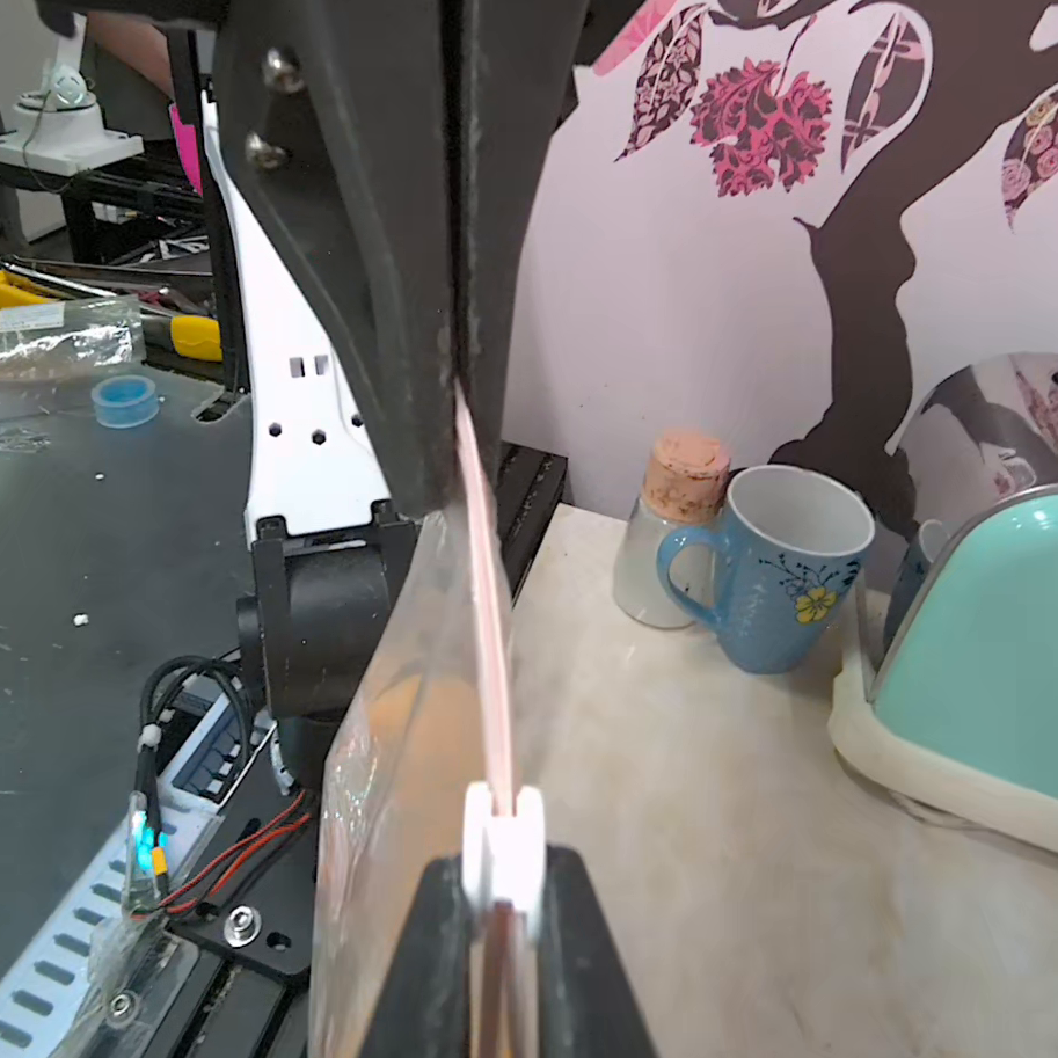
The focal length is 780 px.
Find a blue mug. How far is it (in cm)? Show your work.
Location: (793, 534)
Edge pixels: (706, 624), (851, 490)
Span in pixels = √((851 - 706)² + (624 - 490)²) = 197 px
Physical span ≈ 11.5 cm
Depth = focal length × physical span / span in pixels = 780 × 11.5 / 197 = 45.5 cm
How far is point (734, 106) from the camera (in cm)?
50.0
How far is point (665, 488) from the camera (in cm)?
47.1
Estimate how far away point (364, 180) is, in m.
0.101
